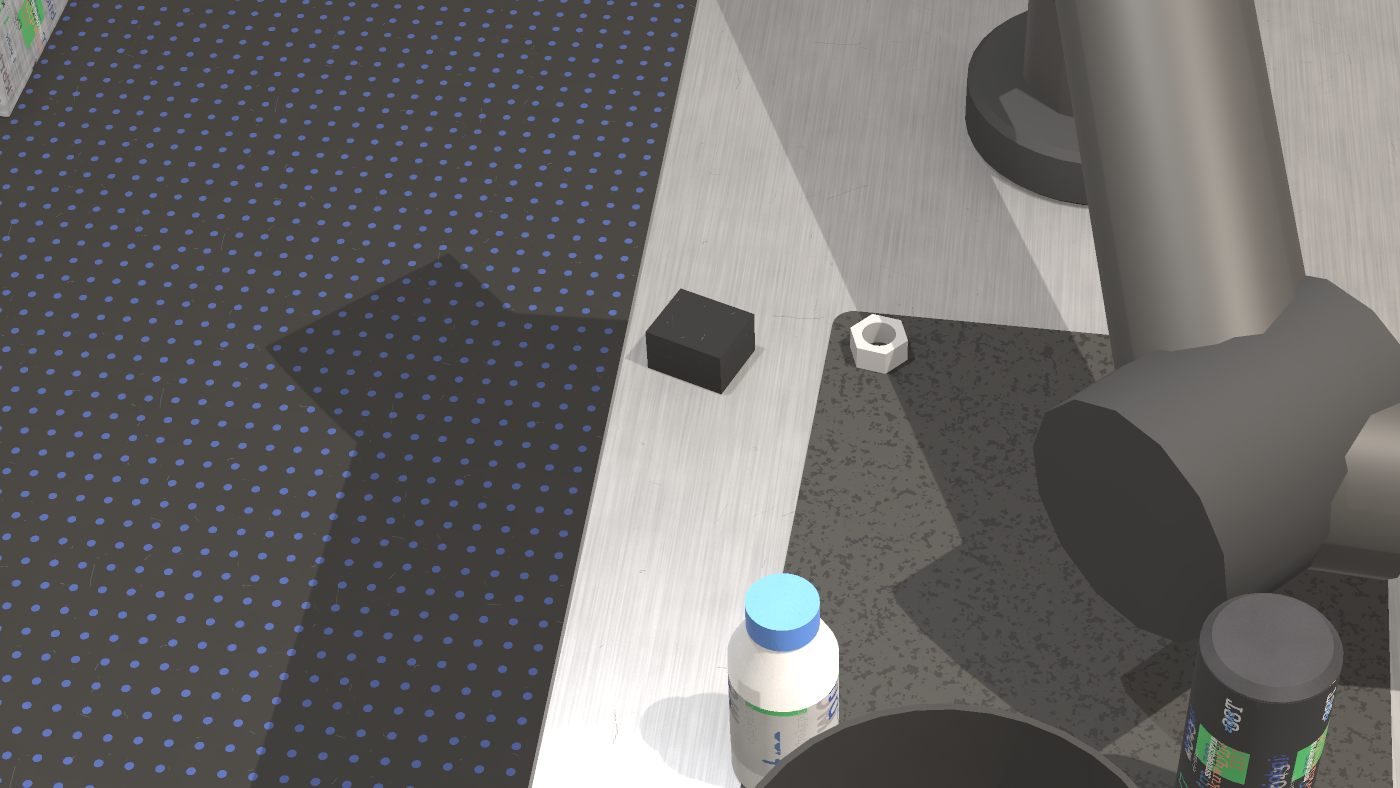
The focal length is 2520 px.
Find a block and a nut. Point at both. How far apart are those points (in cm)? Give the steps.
Block: at (700, 341), depth ≈ 122.6 cm
Nut: at (878, 333), depth ≈ 125.3 cm
Difference across the image ≈ 8.9 cm
Depth difference = 125.3 - 122.6 = 2.7 cm
Straight-line distance = sqrt(difference across the image^2 + depth difference^2) = sqrt(8.9^2 + 2.7^2) = 9.3 cm
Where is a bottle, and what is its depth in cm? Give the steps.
Pixel: (779, 675)
Opposite edges: (728, 681), (838, 678)
Size in pixels = sqrt((838 - 728)^2 + (681 - 678)^2) = 110 px
True size ≈ 4.5 cm
Distance = focal length * true size / size in pixels = 2520 * 4.5 / 110 = 103.1 cm
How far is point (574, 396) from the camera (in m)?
2.322
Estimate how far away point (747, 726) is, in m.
1.035
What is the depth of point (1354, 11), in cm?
143.8
